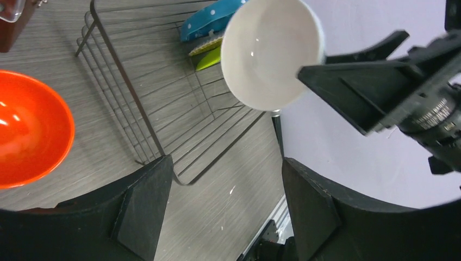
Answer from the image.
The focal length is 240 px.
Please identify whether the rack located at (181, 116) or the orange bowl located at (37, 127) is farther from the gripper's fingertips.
rack
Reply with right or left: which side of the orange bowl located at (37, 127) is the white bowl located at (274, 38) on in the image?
right
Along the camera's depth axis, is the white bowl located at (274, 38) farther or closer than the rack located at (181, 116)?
closer
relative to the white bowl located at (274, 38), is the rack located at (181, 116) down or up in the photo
down
